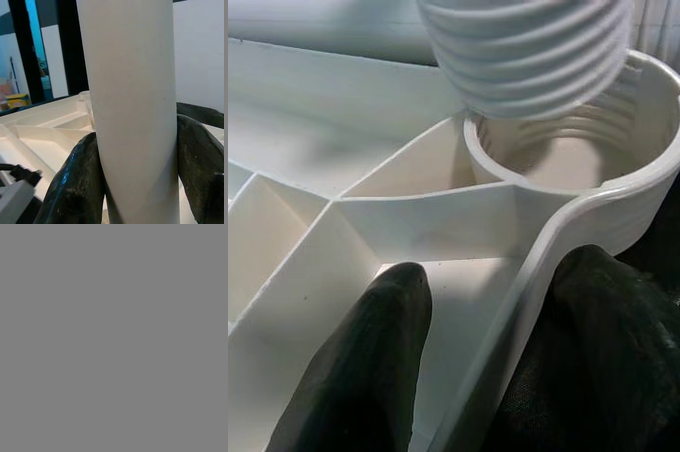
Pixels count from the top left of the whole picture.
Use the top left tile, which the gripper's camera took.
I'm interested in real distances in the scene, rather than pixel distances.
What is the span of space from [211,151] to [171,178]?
0.022 meters

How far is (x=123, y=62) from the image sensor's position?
6.2cm

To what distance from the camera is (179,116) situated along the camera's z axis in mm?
83

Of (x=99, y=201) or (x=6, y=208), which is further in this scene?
(x=6, y=208)

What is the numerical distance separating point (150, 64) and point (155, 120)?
19 millimetres

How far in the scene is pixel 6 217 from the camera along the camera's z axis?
0.370 feet

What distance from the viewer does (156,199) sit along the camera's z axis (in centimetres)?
7.3

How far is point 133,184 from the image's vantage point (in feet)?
0.232

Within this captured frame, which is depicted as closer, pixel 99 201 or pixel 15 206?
pixel 99 201

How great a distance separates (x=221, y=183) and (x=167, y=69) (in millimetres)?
40

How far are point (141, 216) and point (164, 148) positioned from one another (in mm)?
29

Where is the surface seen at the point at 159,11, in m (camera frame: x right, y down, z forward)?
(0.016, -0.033, 0.062)

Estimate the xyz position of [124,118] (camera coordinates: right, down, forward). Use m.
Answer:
(0.004, 0.002, 0.066)

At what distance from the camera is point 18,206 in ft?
0.390

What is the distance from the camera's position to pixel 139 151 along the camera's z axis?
6.8 cm

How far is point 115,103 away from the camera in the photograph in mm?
66
